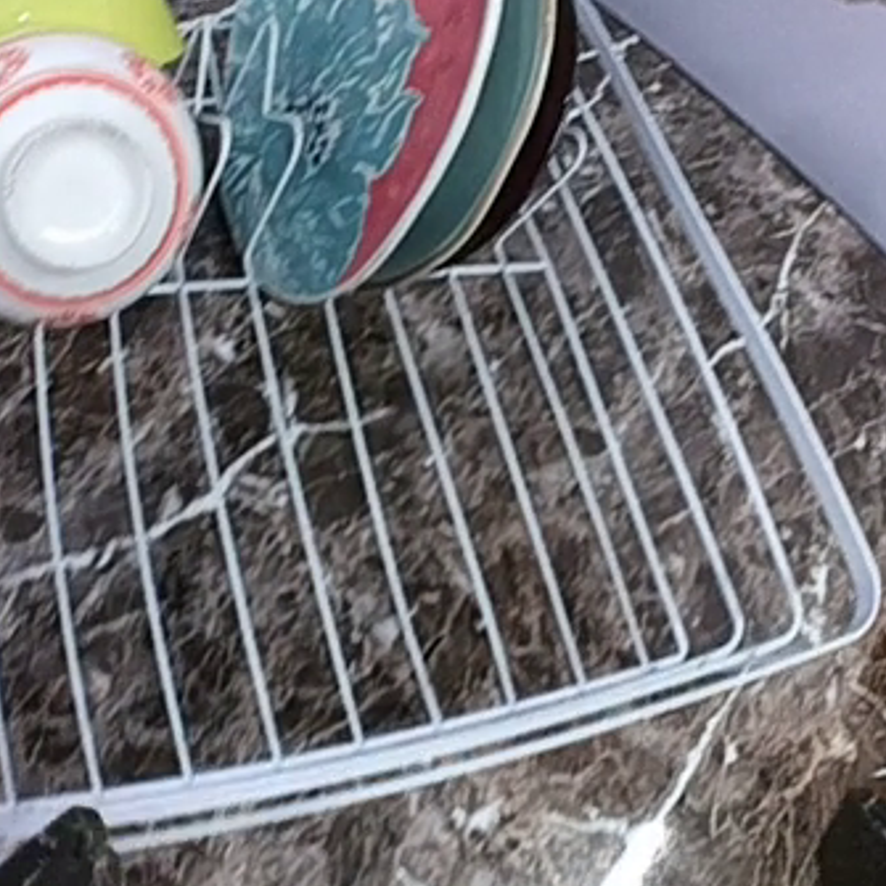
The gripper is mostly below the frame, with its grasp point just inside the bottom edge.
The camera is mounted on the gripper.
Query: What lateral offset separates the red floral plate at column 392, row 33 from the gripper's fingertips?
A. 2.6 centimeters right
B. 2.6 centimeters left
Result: B
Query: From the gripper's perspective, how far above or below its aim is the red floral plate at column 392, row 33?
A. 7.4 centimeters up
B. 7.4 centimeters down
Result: A
